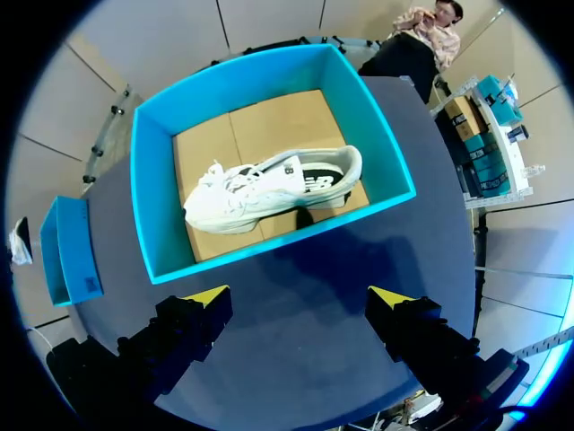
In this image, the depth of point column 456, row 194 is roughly 376 mm.
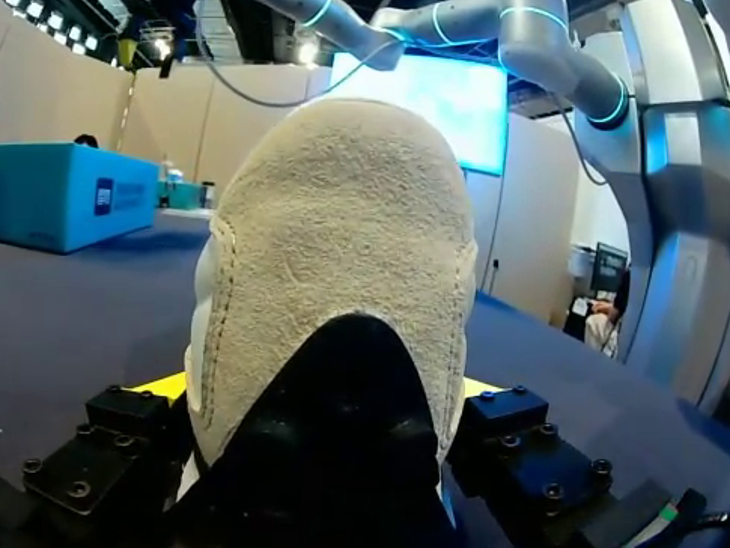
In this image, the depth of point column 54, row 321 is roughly 138 mm.
